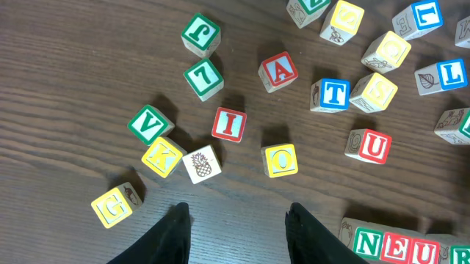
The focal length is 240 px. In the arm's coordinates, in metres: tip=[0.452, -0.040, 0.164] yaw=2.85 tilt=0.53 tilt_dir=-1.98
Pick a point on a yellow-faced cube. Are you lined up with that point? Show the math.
Yellow-faced cube: pixel (120, 202)
Where the gripper would land: (224, 172)
Error right in the image ≈ -0.101 m
Error up in the image ≈ -0.026 m
Image right, in the arm's axes = (cos(yaw), sin(yaw)) = (cos(2.85), sin(2.85)) = (-0.958, 0.287)
Image up, in the arm's axes = (-sin(yaw), cos(yaw)) = (-0.287, -0.958)
Move = error right × image right + error up × image up = -0.101 × (-0.958, 0.287) + (-0.026) × (-0.287, -0.958) = (0.104, -0.004) m
New position = tip + move = (0.452, -0.040) + (0.104, -0.004) = (0.556, -0.044) m
Length of the move = √(0.104² + (-0.004)²) = 0.104 m
Lined up (within 0.02 m)? 0.104 ≥ 0.02, so no
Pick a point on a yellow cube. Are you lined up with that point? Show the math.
Yellow cube: pixel (164, 155)
Where the gripper would land: (224, 172)
Error right in the image ≈ -0.059 m
Error up in the image ≈ 0.020 m
Image right, in the arm's axes = (cos(yaw), sin(yaw)) = (cos(2.85), sin(2.85)) = (-0.958, 0.287)
Image up, in the arm's axes = (-sin(yaw), cos(yaw)) = (-0.287, -0.958)
Move = error right × image right + error up × image up = -0.059 × (-0.958, 0.287) + 0.020 × (-0.287, -0.958) = (0.051, -0.036) m
New position = tip + move = (0.452, -0.040) + (0.051, -0.036) = (0.503, -0.076) m
Length of the move = √(0.051² + (-0.036)²) = 0.062 m
Lined up (within 0.02 m)? 0.062 ≥ 0.02, so no
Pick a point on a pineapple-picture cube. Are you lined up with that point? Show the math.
Pineapple-picture cube: pixel (201, 161)
Where the gripper would land: (224, 172)
Error right in the image ≈ -0.023 m
Error up in the image ≈ 0.014 m
Image right, in the arm's axes = (cos(yaw), sin(yaw)) = (cos(2.85), sin(2.85)) = (-0.958, 0.287)
Image up, in the arm's axes = (-sin(yaw), cos(yaw)) = (-0.287, -0.958)
Move = error right × image right + error up × image up = -0.023 × (-0.958, 0.287) + 0.014 × (-0.287, -0.958) = (0.018, -0.020) m
New position = tip + move = (0.452, -0.040) + (0.018, -0.020) = (0.470, -0.060) m
Length of the move = √(0.018² + (-0.020)²) = 0.027 m
Lined up (within 0.02 m)? 0.027 ≥ 0.02, so no
